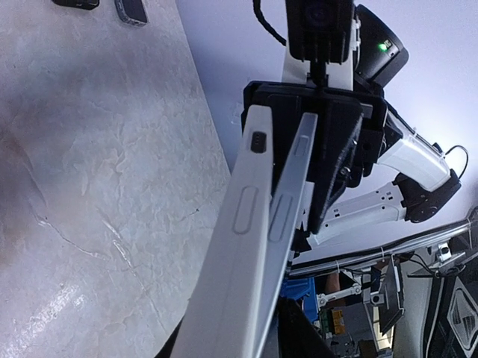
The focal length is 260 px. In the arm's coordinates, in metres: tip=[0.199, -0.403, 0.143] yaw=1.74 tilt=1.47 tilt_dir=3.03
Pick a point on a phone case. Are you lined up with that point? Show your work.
Phone case: at (138, 22)
Where the gripper would land if it went straight down: (46, 311)
Error right in the image: about -0.097 m (as if seen from straight overhead; perspective puts the point's pixel right of the landing spot)
Error up in the image: about 0.364 m
Image right, in the arm's axes = (cos(yaw), sin(yaw)) = (cos(1.74), sin(1.74)) = (-0.168, 0.986)
Image up, in the arm's axes = (-sin(yaw), cos(yaw)) = (-0.986, -0.168)
Move = error right * image right + error up * image up = -0.097 * (-0.168, 0.986) + 0.364 * (-0.986, -0.168) = (-0.343, -0.157) m
Target = tip + move = (0.199, -0.403) + (-0.343, -0.157) = (-0.144, -0.560) m
Distance to move = sqrt((-0.343)^2 + (-0.157)^2) = 0.377 m
Lined up (within 0.02 m)? 0.377 >= 0.02, so no
